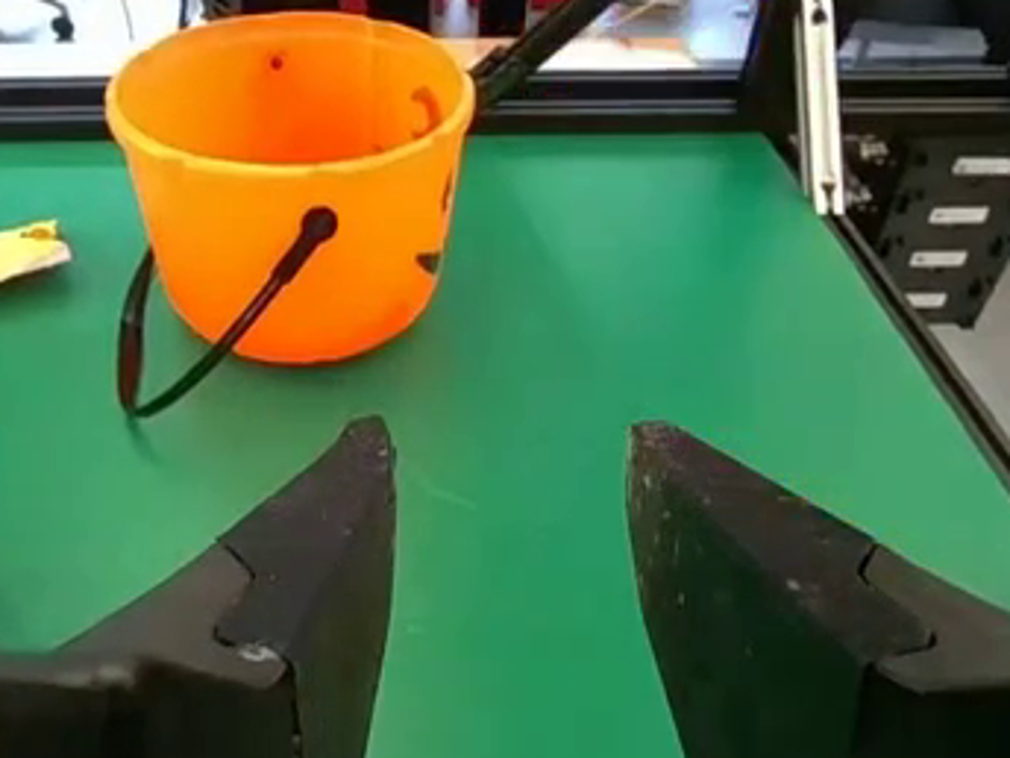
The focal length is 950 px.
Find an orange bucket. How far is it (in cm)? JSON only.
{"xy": [289, 116], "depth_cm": 56.3}
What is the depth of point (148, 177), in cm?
43.1
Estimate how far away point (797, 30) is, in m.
0.64
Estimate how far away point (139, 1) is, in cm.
309.8
